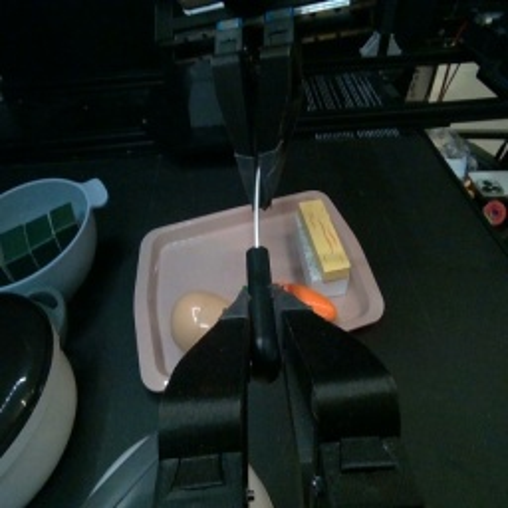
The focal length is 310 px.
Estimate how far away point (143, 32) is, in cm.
59.6
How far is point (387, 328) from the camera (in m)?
0.314
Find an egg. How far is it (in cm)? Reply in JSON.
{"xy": [197, 312], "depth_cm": 28.2}
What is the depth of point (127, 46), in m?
0.609
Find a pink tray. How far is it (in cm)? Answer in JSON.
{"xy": [207, 253], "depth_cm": 38.4}
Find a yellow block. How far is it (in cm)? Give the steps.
Location: (330, 256)
Edges: (312, 244), (336, 233)
Span in the image = √((336 − 312)² + (244 − 233)²) = 26 px
Actual span ≈ 2.9 cm
Depth = focal length × actual span / span in the image = 310 × 2.9 / 26 = 34.6 cm
